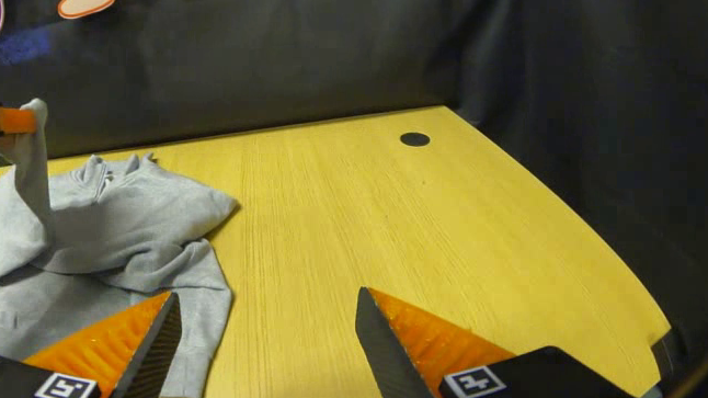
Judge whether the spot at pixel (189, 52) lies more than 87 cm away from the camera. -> No.
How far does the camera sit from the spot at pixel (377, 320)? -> Around 13.7 cm.
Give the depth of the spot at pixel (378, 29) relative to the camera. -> It's 64.7 cm away.
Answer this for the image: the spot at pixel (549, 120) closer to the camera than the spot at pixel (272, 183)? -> No.
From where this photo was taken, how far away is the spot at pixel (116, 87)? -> That's 55.1 cm.
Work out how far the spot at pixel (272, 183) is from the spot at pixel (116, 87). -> I'd say 40.6 cm.
